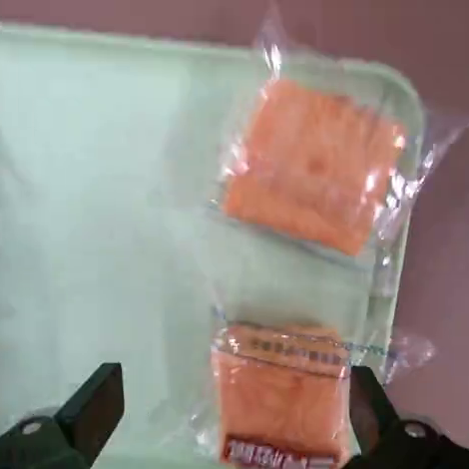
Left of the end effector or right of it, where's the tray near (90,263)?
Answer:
Left.
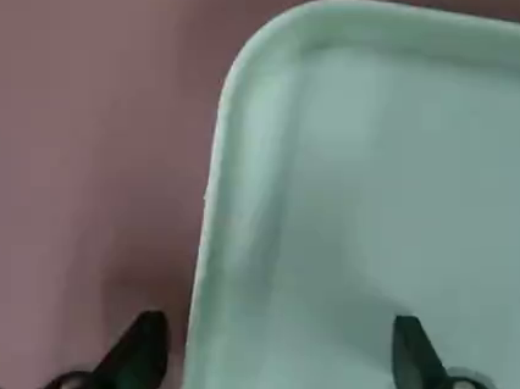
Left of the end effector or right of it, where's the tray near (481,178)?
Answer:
Right.
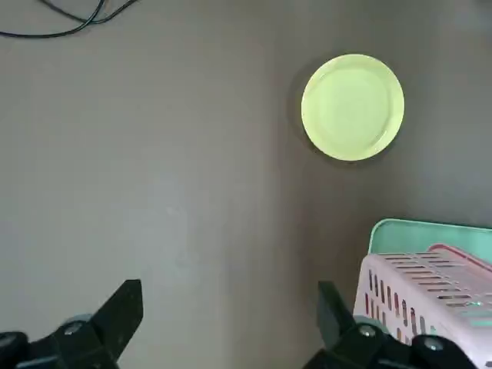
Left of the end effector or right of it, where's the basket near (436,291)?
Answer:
Right.
